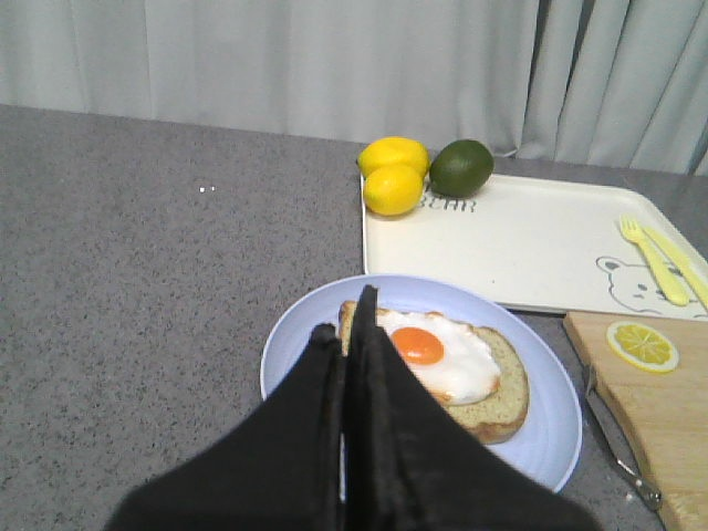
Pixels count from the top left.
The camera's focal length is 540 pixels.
Q: Compute the depth of pixel 478,404 in camera coordinates. I need it in inches. Tell me briefly.
A: The camera is separated from pixel 478,404 by 15.0 in.
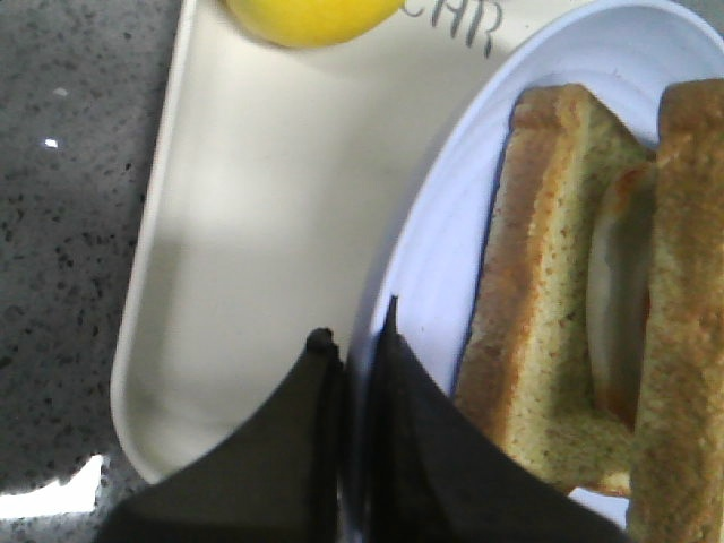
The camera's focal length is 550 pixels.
Q: Compute the depth of pixel 310,444 in camera coordinates. I need it in inches. Tell me briefly.
A: The camera is separated from pixel 310,444 by 2.9 in.
